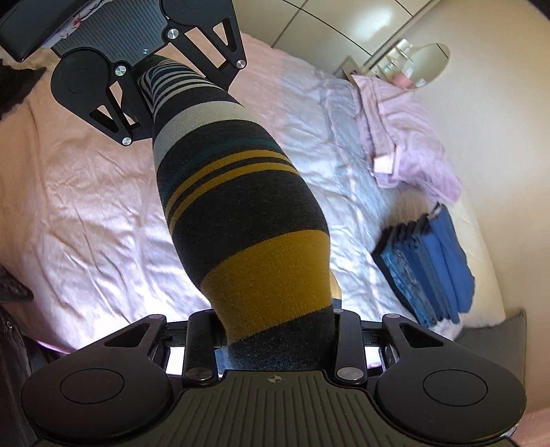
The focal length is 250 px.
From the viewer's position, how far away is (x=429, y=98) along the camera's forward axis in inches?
54.02

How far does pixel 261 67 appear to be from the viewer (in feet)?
3.046

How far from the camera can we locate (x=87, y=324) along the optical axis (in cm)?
29.1

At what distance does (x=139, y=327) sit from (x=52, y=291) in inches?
13.68

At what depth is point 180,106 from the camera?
0.341 ft

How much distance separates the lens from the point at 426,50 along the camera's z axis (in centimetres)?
133.3

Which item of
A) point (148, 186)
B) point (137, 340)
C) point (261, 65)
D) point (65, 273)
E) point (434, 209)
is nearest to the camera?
point (137, 340)

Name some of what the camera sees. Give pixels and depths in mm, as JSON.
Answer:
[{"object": "loose pink shirt", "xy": [408, 147], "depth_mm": 881}, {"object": "bed", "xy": [86, 213], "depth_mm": 360}]

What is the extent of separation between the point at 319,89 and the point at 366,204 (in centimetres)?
63.6

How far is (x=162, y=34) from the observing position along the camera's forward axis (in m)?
0.116

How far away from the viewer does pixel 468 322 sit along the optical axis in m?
0.842

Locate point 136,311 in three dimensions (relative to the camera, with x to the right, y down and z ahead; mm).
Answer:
(-205, 111, 346)

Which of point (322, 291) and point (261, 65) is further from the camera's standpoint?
point (261, 65)

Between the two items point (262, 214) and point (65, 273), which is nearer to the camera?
point (262, 214)

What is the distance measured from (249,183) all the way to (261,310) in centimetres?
4.0

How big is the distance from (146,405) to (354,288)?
649 mm

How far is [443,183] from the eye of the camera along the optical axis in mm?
920

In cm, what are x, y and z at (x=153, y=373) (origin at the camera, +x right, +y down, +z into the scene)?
(-2.9, 3.4, 5.4)
